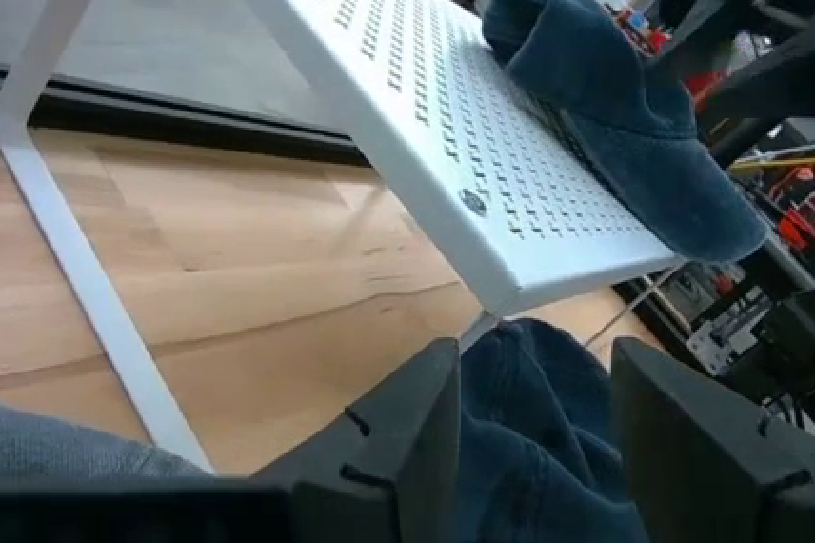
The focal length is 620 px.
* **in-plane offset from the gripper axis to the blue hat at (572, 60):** right 3.5 cm; up 4.1 cm
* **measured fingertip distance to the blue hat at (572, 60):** 23.9 cm
